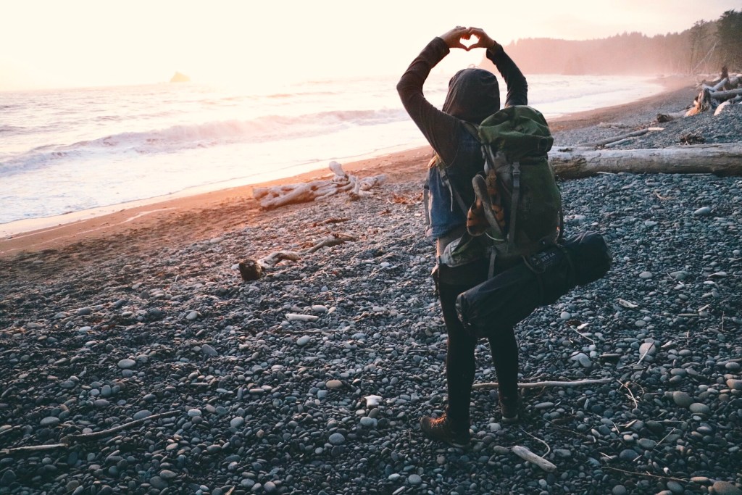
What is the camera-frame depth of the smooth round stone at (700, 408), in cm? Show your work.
Edges: (689, 407), (709, 409)
Actual span across the line of sight ≈ 15.6 cm
Span in pixels = √((709 − 689)² + (409 − 407)²) = 20 px
Focal length ≈ 460 px
Distance from the camera = focal length × actual span ÷ span in pixels = 460 × 15.6 ÷ 20 = 358.8 cm
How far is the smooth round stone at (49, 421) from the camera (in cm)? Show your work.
Edges: (39, 422), (59, 419)
Actual span across the line of sight ≈ 17.4 cm
Span in pixels = √((59 − 39)² + (422 − 419)²) = 20 px
Distance from the camera = focal length × actual span ÷ span in pixels = 460 × 17.4 ÷ 20 = 400.2 cm
